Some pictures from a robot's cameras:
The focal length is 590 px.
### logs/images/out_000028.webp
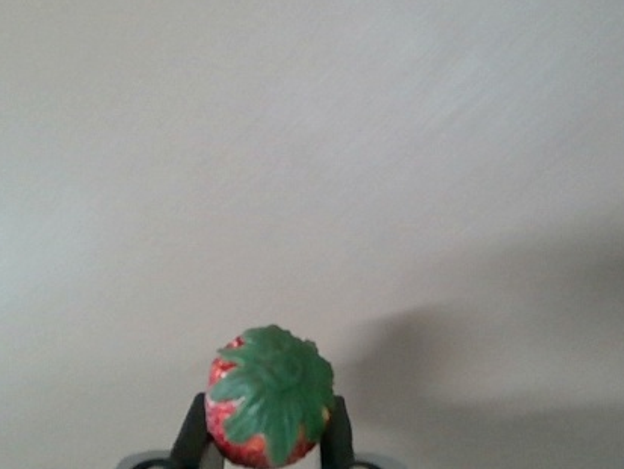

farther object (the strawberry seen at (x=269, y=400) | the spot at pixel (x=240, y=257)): The spot at pixel (x=240, y=257).
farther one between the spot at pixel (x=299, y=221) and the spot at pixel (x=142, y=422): The spot at pixel (x=142, y=422).
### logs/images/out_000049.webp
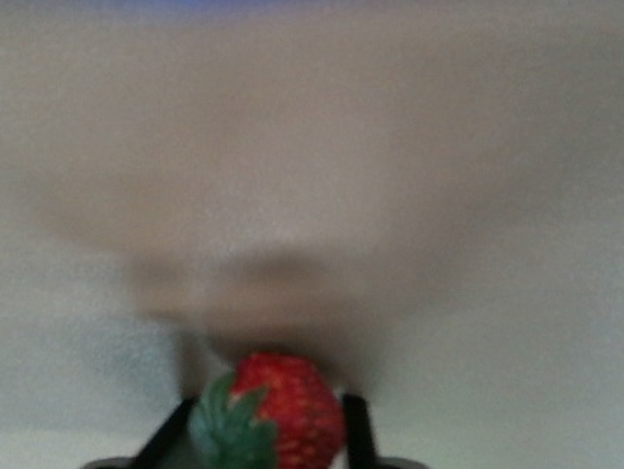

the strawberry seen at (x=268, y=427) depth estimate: 0.123 metres.
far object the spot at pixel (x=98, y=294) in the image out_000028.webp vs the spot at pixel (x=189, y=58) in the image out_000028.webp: The spot at pixel (x=98, y=294) in the image out_000028.webp.
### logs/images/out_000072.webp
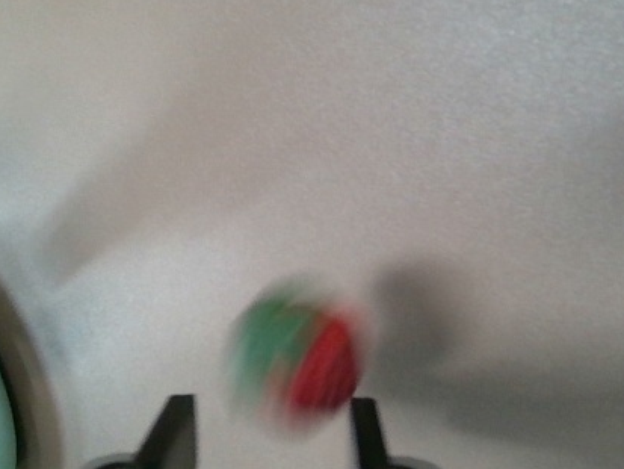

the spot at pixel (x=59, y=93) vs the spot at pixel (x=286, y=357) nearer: The spot at pixel (x=286, y=357).
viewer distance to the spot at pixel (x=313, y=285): 0.193 metres.
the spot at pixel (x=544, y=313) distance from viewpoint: 0.148 metres.
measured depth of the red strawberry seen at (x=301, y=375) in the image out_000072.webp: 0.155 metres.
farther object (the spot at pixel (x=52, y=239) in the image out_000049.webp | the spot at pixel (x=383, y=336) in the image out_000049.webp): The spot at pixel (x=383, y=336) in the image out_000049.webp.
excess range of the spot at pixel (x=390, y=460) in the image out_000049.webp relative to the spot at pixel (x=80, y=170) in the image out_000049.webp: 0.027 metres.
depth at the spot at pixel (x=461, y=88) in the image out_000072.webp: 0.145 metres.
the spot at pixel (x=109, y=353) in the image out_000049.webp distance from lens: 0.137 metres.
